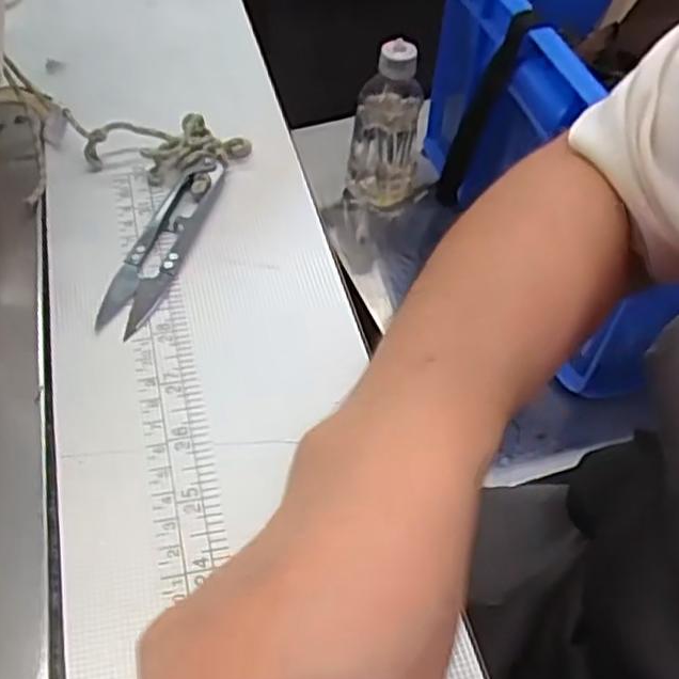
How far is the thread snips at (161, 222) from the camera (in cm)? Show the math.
Edge pixels: (225, 167), (123, 339)
True size: about 8.5 cm
Size in the image = sqrt((225 - 123)^2 + (339 - 167)^2) = 200 px
Focal length: about 750 px
Depth = focal length * true size / size in the image = 750 * 8.5 / 200 = 31.9 cm
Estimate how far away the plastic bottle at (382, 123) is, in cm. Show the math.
Edge pixels: (398, 37), (377, 208)
True size: about 15.7 cm
Size in the image = sqrt((398 - 377)^2 + (208 - 37)^2) = 172 px
Depth = focal length * true size / size in the image = 750 * 15.7 / 172 = 68.5 cm
